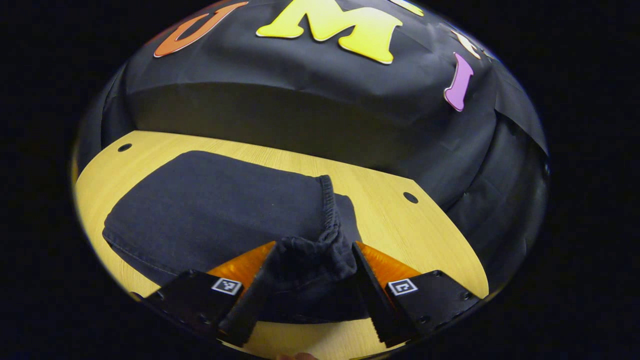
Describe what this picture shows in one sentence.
A fisheye view shows a gripper with orange fingers at a piece of dark folded clothing on a light wooden table, with colorful letters on a black covering behind it.
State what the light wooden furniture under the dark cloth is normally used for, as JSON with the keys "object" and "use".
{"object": "table", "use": "providing a flat surface to place things or work on"}
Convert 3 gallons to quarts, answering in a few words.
12 quarts
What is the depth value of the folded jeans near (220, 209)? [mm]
179 millimetres
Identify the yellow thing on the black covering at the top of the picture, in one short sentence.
It is a large letter M.
